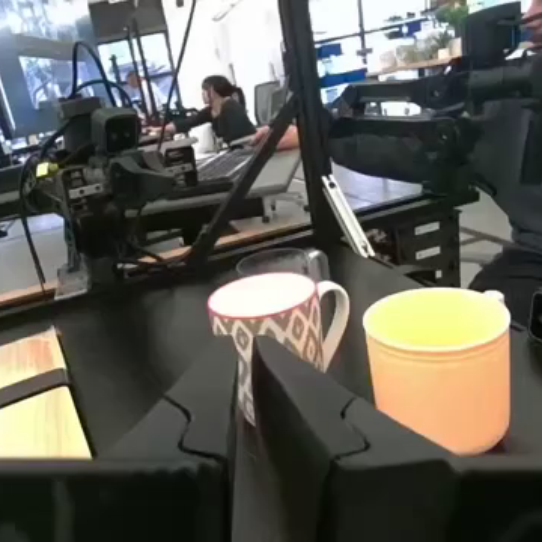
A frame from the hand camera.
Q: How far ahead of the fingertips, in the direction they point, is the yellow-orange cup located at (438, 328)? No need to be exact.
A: 0.22 m
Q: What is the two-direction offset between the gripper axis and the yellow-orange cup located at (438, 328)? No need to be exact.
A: right by 0.16 m, down by 0.10 m
